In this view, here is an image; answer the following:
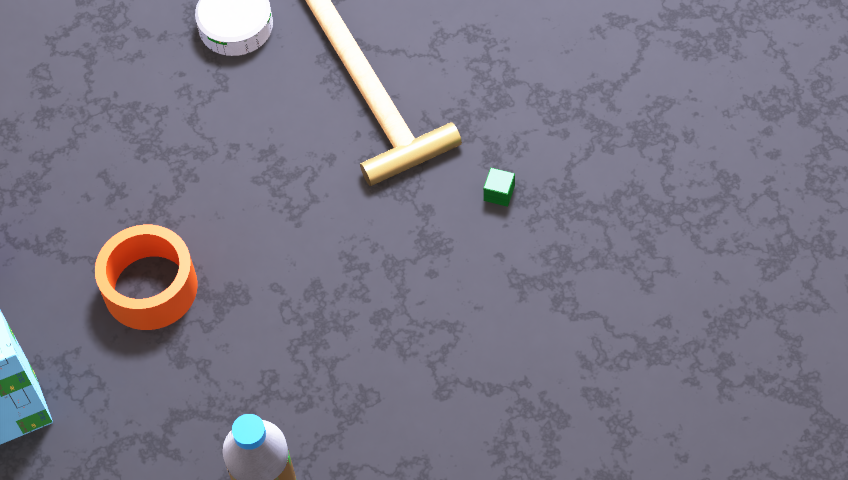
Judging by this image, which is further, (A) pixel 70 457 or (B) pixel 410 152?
(B) pixel 410 152

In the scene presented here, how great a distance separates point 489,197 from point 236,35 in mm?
345

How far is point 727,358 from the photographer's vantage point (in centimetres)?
182.4

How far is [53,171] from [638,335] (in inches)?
26.01

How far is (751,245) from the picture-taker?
188.7cm

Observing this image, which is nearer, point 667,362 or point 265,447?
point 265,447

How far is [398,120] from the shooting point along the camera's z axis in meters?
1.953

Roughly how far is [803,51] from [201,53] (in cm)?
67.6

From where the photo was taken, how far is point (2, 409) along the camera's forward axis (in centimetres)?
175.5

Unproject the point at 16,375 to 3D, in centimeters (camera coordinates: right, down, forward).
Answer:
(-38.8, 12.9, 171.3)

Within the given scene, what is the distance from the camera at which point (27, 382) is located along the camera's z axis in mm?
1733

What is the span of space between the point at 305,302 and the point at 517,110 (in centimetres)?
32.5

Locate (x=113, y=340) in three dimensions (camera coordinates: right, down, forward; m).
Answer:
(-0.322, 0.104, 1.864)

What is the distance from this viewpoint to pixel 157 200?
194.5 cm

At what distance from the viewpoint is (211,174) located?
195.8cm

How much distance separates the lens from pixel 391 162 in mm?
1927

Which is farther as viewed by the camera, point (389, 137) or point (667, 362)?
point (389, 137)

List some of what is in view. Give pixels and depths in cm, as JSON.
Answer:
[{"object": "can", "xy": [234, 25], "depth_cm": 201.2}]
